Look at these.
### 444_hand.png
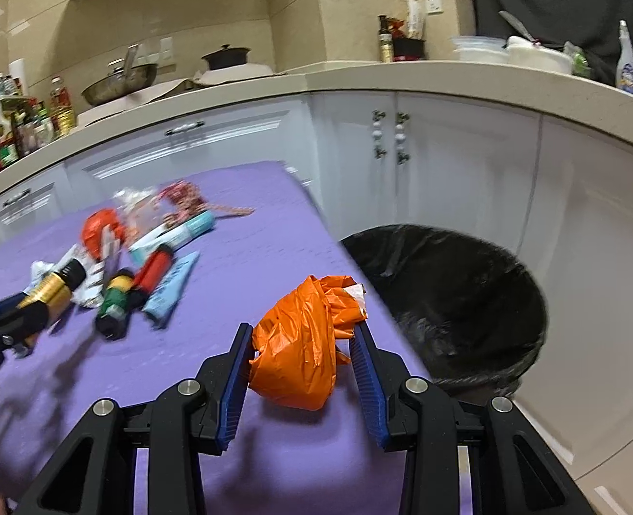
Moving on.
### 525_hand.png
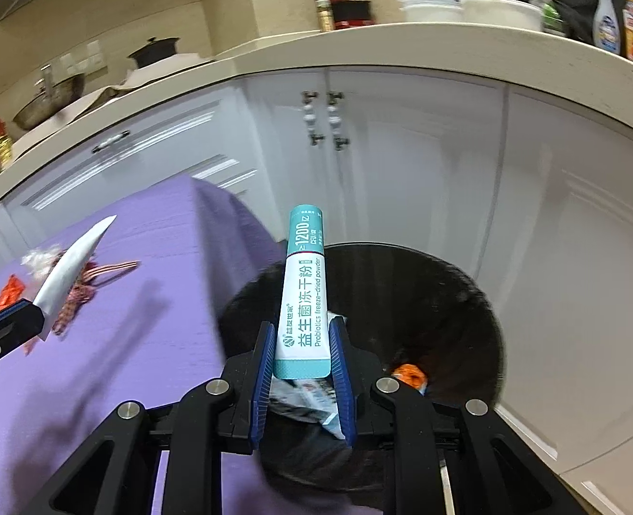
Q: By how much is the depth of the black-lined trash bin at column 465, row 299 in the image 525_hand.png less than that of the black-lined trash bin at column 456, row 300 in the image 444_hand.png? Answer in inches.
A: 5.2 inches
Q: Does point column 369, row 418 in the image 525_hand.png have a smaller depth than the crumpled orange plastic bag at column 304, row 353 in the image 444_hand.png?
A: Yes
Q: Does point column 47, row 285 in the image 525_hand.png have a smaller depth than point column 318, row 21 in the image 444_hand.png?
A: Yes
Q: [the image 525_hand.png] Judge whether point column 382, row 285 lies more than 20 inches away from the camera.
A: No
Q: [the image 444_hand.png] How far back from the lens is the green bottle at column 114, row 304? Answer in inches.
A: ~6.9 inches
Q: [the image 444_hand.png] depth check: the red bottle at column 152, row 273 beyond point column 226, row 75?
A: No
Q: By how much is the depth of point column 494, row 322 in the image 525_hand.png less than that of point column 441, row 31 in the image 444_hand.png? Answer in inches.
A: 23.6 inches
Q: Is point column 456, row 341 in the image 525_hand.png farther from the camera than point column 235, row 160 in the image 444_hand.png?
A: No
